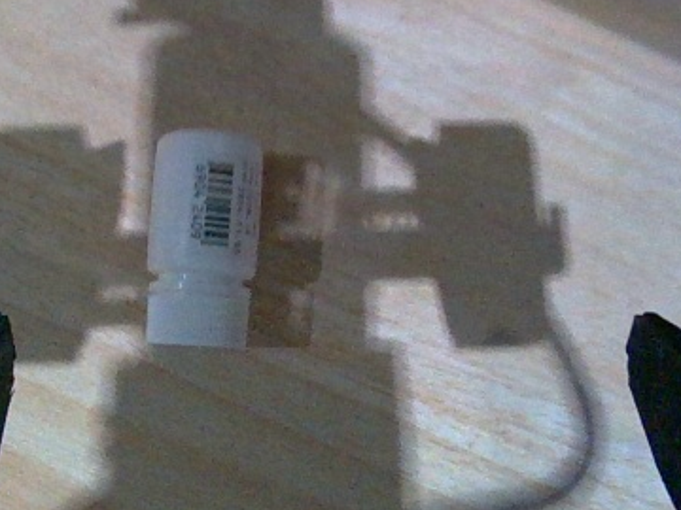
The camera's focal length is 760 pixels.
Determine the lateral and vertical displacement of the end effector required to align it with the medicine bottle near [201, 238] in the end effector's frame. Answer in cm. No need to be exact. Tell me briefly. Shift 2 cm left and 4 cm down.
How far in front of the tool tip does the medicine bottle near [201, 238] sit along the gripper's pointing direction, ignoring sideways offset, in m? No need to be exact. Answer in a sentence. Depth-wise, along the approach, the medicine bottle near [201, 238] lies in front of the fingers by 0.09 m.
